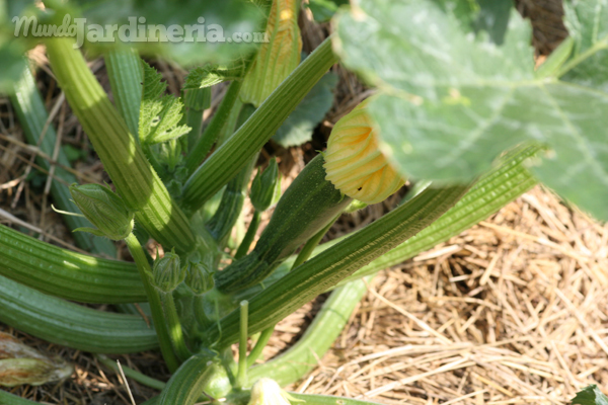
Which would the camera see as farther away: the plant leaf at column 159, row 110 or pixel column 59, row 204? It would be pixel column 59, row 204.
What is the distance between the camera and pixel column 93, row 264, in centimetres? Depth: 74.5 centimetres.
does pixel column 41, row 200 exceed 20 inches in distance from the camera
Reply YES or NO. YES
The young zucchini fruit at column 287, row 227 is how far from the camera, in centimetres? That's 76.9 centimetres.
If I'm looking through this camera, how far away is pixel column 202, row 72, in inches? 27.8 inches, roughly.
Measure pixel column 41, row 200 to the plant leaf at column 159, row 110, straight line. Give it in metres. Best guess: 0.427 metres.
